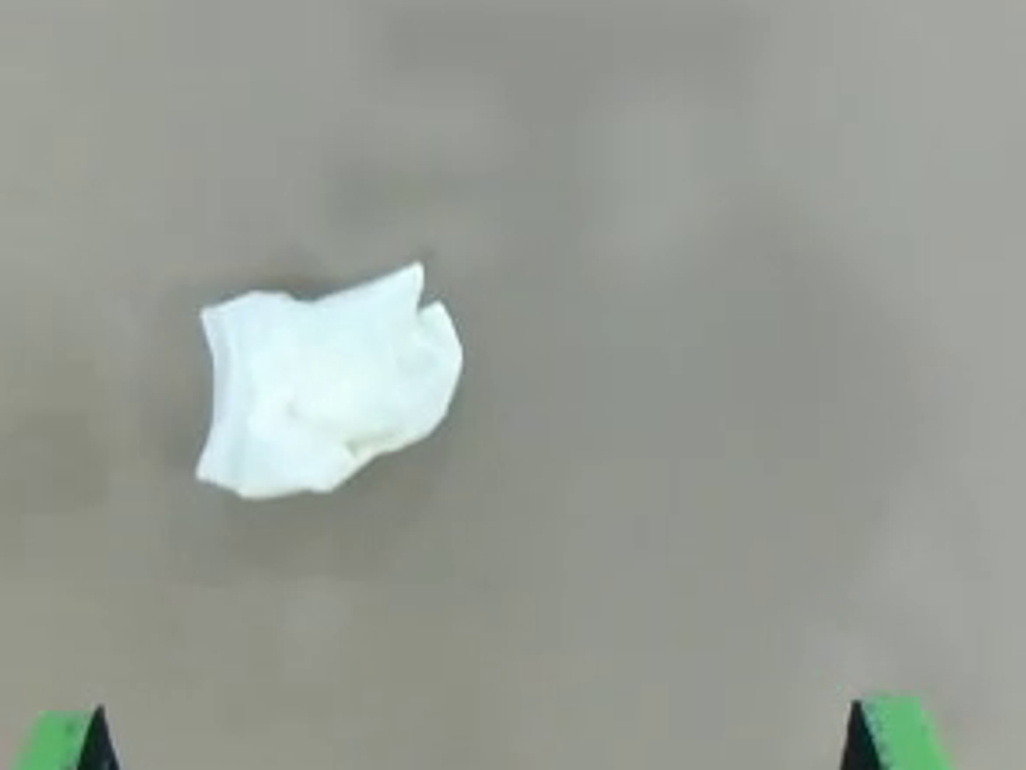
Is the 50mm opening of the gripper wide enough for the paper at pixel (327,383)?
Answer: Yes
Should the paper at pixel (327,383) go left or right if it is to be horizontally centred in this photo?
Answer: Right
